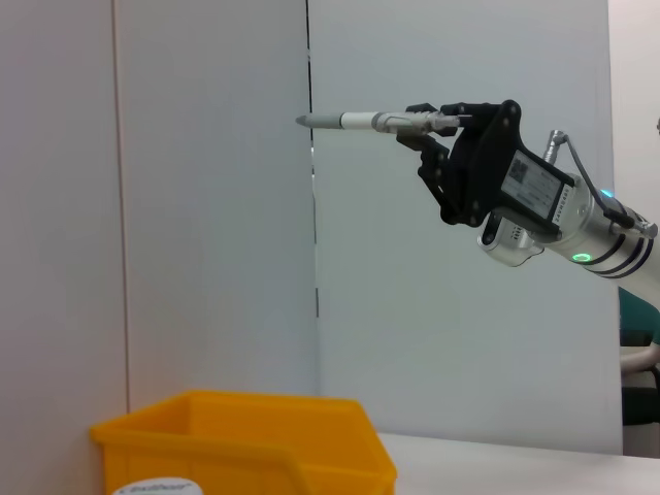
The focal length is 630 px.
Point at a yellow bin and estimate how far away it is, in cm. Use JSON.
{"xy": [237, 443], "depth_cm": 46.0}
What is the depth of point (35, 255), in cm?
47.2
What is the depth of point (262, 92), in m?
0.791
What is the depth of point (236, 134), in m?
0.733
